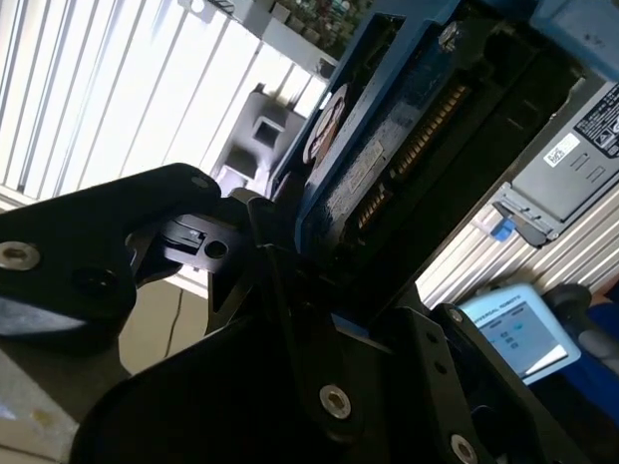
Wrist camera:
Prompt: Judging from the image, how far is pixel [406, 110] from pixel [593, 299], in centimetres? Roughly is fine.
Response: 67 centimetres

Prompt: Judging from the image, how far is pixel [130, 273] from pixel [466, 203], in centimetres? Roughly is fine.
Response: 7 centimetres

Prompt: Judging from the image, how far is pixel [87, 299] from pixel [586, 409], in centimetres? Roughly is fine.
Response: 110 centimetres

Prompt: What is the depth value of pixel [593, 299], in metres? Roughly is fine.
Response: 0.60 metres

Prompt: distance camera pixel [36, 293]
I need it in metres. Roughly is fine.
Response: 0.06 metres

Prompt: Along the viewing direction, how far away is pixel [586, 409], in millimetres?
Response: 870 millimetres

